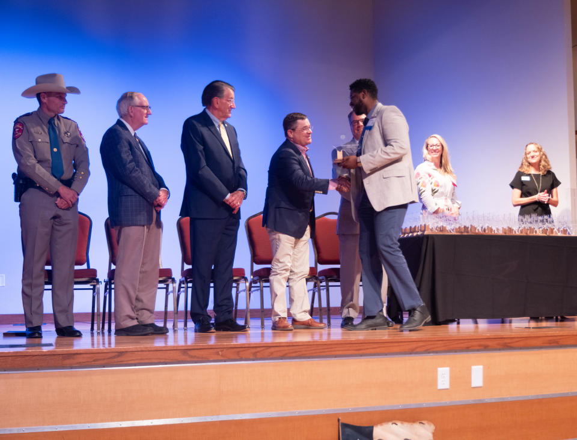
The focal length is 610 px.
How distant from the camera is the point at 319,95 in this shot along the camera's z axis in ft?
26.0

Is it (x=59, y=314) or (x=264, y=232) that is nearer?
(x=59, y=314)

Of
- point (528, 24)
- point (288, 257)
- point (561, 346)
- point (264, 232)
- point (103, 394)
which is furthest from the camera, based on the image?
point (528, 24)

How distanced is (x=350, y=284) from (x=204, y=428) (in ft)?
5.93

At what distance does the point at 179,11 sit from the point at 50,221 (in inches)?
177

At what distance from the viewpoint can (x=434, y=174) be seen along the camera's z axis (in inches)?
184

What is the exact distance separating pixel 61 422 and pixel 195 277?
1.35 meters

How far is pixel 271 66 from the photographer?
7.69 meters

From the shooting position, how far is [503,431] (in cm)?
292

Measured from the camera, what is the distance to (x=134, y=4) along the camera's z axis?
23.5ft

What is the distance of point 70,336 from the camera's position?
3658 millimetres

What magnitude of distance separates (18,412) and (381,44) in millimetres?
7126

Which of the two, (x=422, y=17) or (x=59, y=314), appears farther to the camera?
(x=422, y=17)

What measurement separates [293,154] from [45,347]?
189cm

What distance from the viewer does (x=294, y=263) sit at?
152 inches

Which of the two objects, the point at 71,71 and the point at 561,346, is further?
the point at 71,71

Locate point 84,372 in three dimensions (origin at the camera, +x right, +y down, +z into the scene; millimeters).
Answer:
(-815, 610, 2418)

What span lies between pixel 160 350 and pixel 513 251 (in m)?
2.83

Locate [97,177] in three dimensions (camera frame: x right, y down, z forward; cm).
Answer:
(-215, -48, 682)

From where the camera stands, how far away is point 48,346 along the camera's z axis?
2.67 m

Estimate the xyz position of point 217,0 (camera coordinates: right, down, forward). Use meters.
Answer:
(-0.88, -2.73, 7.52)

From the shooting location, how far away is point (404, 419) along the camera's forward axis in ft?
9.18

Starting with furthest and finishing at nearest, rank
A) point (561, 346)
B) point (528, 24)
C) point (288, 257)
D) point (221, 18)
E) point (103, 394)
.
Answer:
1. point (221, 18)
2. point (528, 24)
3. point (288, 257)
4. point (561, 346)
5. point (103, 394)
